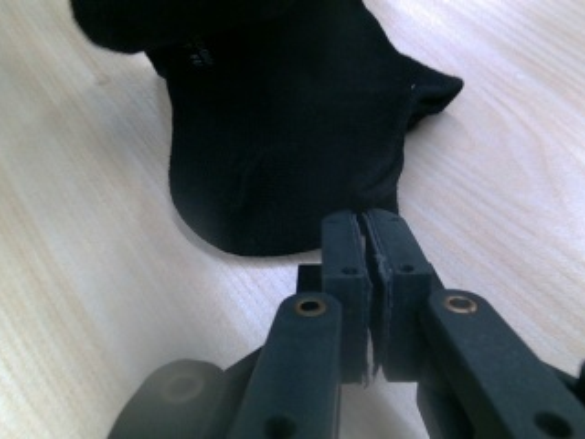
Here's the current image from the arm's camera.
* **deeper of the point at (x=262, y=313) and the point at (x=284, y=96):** The point at (x=284, y=96)
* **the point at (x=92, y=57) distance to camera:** 16.1 centimetres
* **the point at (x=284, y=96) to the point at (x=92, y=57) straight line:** 8.1 centimetres
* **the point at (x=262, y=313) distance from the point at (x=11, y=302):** 6.9 centimetres
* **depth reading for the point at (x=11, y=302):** 11.5 centimetres
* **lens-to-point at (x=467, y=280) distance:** 11.2 centimetres
